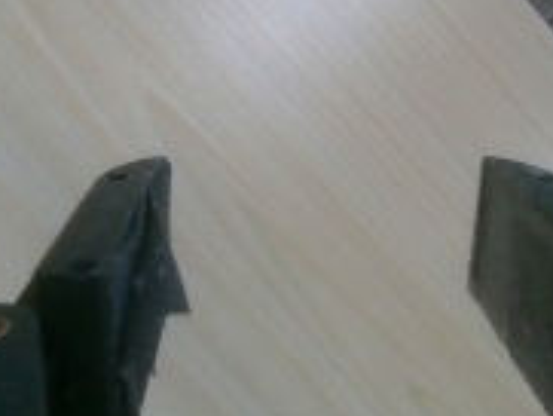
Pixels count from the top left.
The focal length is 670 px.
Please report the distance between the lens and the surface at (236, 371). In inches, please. approximately 8.6 inches
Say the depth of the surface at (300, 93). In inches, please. approximately 11.5 inches
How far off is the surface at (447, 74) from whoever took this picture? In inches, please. approximately 14.9 inches
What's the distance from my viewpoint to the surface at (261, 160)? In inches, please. approximately 10.3 inches
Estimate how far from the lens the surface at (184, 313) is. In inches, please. approximately 8.4 inches
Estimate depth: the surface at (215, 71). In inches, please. approximately 10.4 inches
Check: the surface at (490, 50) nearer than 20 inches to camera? yes
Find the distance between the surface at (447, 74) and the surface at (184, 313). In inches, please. approximately 9.3 inches
